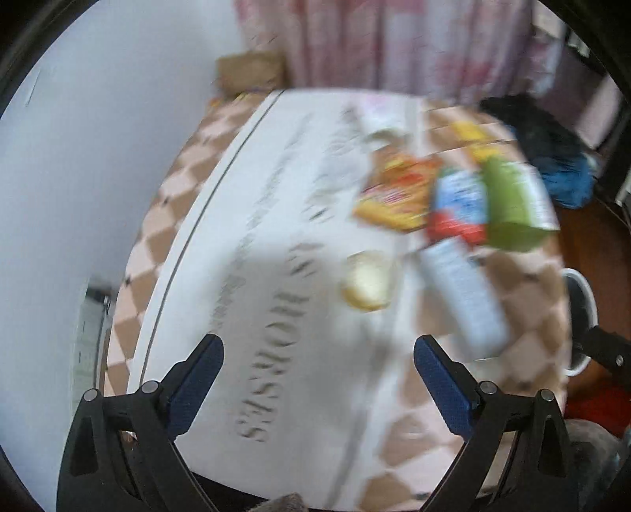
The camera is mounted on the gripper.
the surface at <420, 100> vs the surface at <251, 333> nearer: surface at <251, 333>
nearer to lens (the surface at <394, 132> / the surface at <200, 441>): surface at <200, 441>
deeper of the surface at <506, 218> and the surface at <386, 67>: surface at <386, 67>
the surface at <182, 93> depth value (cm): 61
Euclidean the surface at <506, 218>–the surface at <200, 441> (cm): 33
